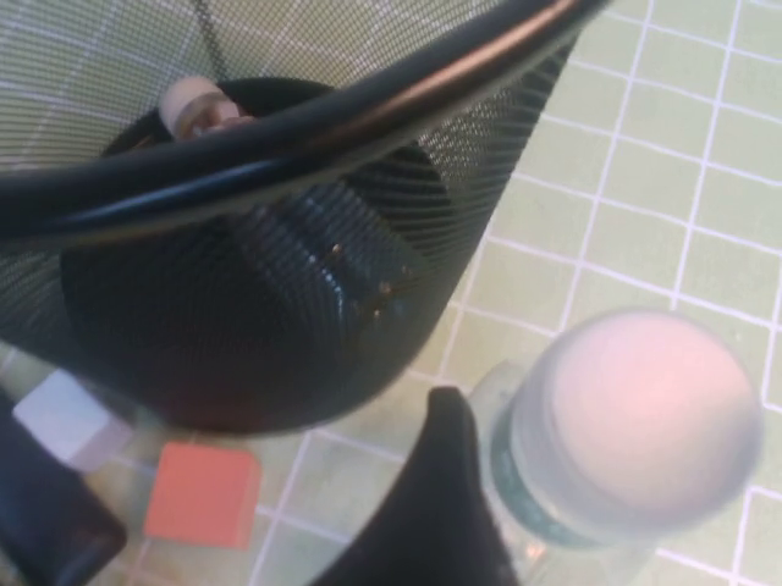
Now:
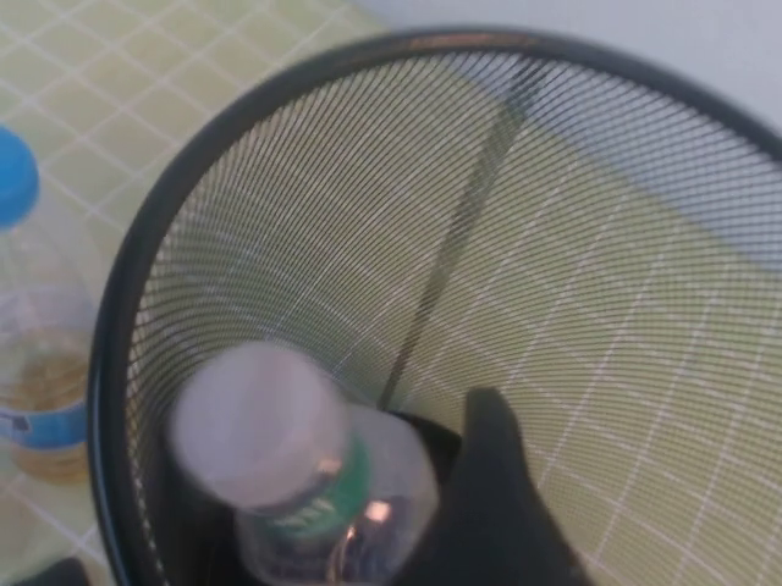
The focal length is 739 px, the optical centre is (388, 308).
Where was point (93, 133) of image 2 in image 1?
out of view
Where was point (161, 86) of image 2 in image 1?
out of view
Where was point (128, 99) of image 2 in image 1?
out of view
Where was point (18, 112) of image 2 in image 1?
out of view
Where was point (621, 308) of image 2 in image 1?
out of view
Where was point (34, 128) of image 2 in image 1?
out of view
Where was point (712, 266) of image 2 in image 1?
out of view
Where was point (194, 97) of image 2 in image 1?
out of view
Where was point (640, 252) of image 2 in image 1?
out of view
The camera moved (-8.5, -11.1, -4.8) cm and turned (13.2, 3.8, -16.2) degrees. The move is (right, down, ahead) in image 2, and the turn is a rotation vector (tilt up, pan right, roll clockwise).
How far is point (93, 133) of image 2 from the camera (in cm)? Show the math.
In image 1: out of view, so can't triangulate
Estimated depth ≈ 59.9 cm
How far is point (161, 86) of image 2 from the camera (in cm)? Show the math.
In image 1: out of view, so can't triangulate
Estimated depth ≈ 64.1 cm
